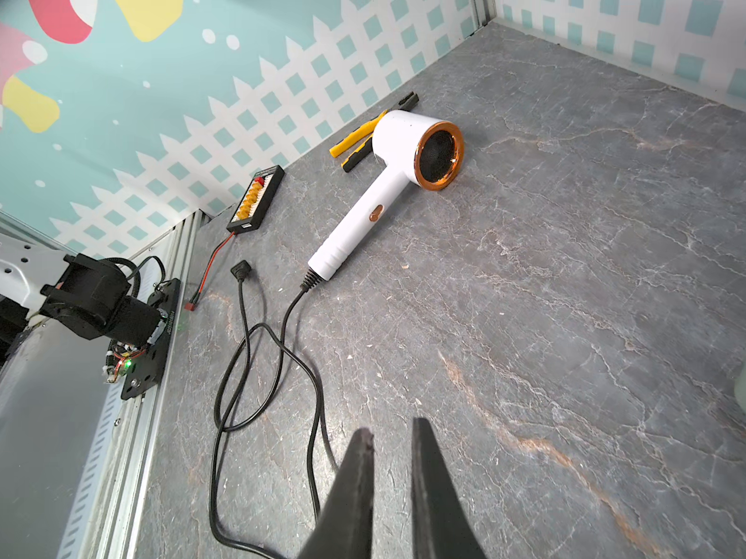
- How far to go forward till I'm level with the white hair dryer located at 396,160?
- about 35.1cm
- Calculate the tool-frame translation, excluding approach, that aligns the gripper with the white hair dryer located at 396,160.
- right 0.9cm, up 2.8cm
